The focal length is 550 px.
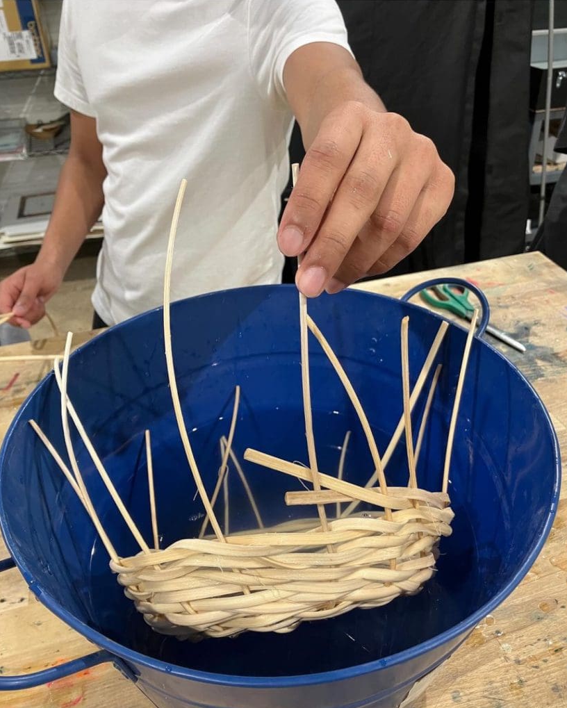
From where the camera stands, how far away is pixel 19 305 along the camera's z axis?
2.20 ft

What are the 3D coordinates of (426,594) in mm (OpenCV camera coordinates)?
(103, 173, 393)

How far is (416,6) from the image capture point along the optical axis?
990mm

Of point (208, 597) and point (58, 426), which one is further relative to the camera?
point (58, 426)

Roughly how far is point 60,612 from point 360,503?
27 centimetres

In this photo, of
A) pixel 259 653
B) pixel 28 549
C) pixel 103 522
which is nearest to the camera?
pixel 28 549

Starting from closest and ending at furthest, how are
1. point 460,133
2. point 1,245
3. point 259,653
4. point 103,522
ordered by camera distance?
point 259,653, point 103,522, point 460,133, point 1,245

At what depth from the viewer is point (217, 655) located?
36cm

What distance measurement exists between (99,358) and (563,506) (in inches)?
16.5

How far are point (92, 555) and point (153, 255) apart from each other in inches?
15.8

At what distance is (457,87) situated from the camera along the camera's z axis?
107 cm

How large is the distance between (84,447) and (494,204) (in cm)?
103

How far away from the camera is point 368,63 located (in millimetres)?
1039

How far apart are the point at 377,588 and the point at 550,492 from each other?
11 centimetres

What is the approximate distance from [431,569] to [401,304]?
212mm

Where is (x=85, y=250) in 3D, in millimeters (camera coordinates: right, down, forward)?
(-707, -369, 1955)

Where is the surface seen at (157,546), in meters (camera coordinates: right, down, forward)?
(-0.09, 0.14, 0.41)

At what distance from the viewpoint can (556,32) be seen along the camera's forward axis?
1245 millimetres

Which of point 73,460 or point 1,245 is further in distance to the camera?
point 1,245

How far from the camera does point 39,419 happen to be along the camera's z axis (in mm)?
391

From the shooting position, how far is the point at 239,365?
0.53 metres

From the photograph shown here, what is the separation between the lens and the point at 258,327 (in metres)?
0.51

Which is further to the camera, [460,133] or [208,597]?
[460,133]
